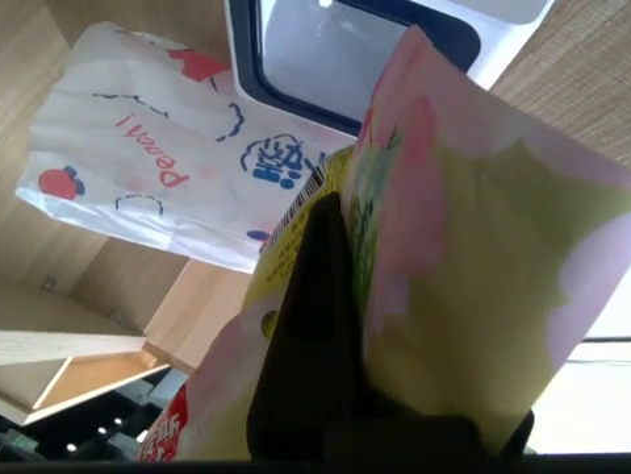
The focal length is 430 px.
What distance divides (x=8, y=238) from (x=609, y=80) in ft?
1.871

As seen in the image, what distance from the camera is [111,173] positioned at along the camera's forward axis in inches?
10.46

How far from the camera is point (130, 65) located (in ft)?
0.986

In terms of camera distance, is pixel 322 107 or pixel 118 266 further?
pixel 118 266

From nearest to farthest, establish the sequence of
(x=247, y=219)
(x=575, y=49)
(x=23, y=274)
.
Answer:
(x=575, y=49) < (x=247, y=219) < (x=23, y=274)

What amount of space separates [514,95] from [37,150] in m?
0.284

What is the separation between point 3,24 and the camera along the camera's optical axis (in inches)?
13.45

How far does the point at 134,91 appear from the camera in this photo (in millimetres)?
295

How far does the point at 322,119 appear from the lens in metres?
0.212

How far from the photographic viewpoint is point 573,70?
0.186m

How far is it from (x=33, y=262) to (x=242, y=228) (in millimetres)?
457

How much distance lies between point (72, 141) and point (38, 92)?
19.4cm

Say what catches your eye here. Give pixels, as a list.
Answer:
- packet (477, 250)
- scanner (387, 38)

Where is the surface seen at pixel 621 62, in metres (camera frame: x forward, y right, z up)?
(0.173, 0.125, 0.071)

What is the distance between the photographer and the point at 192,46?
312 millimetres

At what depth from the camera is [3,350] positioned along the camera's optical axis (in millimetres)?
292

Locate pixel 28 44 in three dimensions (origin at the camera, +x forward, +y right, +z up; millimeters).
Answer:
(375, -251, 169)

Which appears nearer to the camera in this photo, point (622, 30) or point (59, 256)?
point (622, 30)
